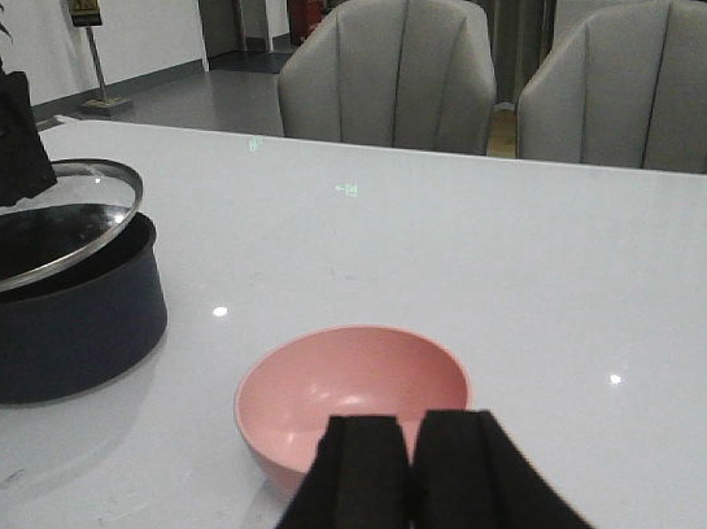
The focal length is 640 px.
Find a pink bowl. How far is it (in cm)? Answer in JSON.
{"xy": [349, 370], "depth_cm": 42.6}
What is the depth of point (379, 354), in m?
0.427
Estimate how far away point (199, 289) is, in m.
0.588
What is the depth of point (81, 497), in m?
0.377
